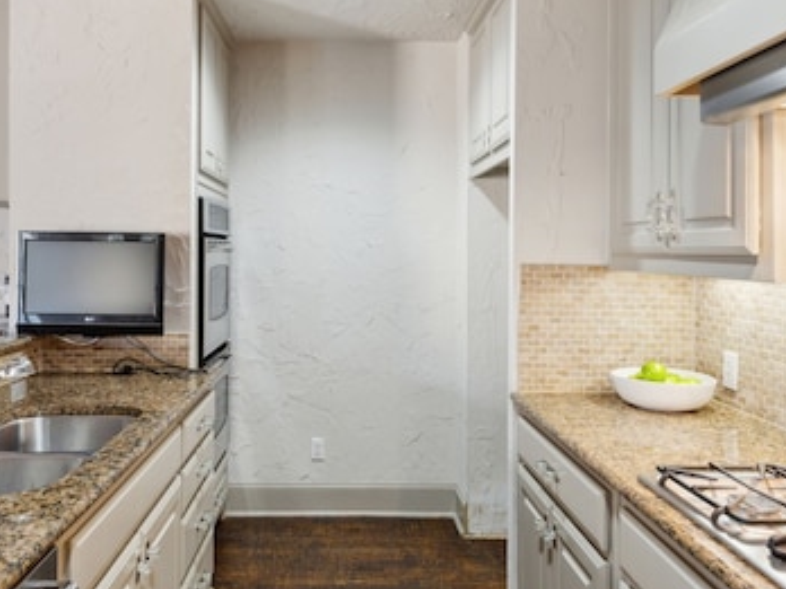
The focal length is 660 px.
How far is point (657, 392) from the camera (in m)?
1.980
